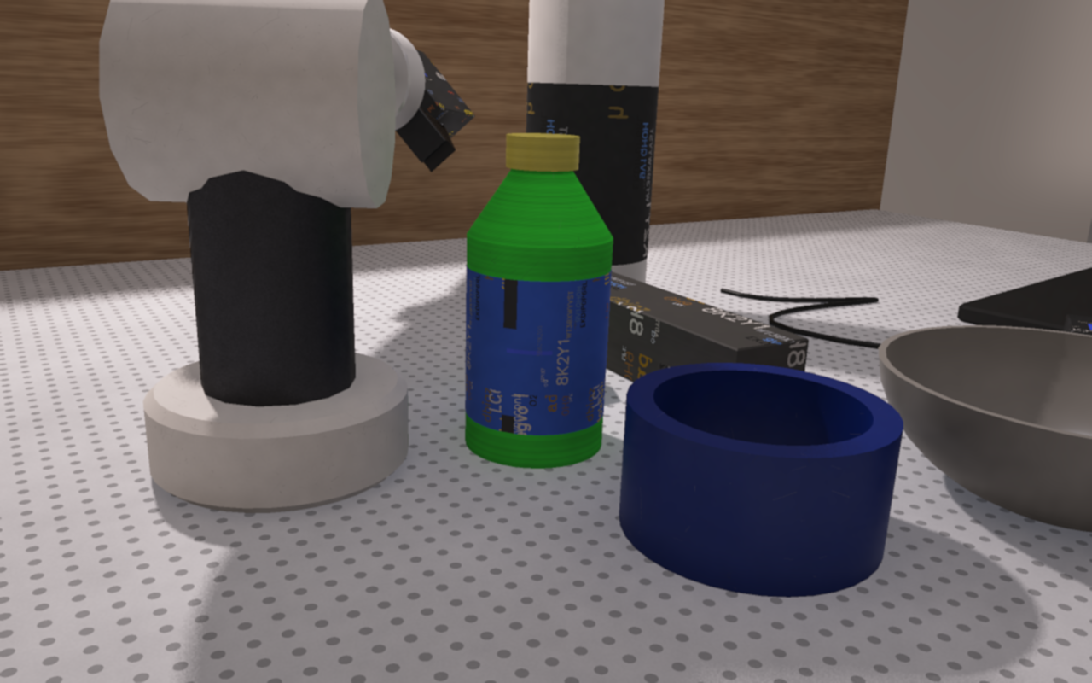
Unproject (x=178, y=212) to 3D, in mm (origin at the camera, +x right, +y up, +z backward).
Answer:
(-312, 110, -750)

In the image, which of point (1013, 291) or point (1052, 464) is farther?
point (1013, 291)

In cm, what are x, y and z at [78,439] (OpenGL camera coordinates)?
(-20.3, -4.2, -38.2)

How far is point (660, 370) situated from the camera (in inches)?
13.59

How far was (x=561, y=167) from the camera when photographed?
1.153 ft

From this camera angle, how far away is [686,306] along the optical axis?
0.480m

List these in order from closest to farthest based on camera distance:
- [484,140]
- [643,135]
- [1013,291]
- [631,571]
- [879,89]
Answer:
[631,571] < [643,135] < [1013,291] < [484,140] < [879,89]

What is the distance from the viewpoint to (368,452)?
0.335m

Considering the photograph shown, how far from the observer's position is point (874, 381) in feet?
1.629

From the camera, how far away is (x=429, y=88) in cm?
66.6

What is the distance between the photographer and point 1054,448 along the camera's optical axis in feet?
0.954

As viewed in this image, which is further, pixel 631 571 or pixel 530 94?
pixel 530 94

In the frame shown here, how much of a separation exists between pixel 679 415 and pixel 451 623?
0.423 ft

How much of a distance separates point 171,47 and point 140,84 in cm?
1.6

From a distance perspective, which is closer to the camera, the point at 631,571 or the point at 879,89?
the point at 631,571

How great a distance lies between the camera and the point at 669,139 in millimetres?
1017

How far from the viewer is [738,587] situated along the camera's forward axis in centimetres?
28.2

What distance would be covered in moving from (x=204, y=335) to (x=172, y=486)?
0.057 metres

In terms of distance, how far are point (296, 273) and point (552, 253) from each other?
0.096 m

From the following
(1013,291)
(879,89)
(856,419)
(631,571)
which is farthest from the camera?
(879,89)

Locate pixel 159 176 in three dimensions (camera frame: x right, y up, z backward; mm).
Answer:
(-135, 58, -308)

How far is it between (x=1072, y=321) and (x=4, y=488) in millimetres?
511

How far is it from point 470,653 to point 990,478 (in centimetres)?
19.7
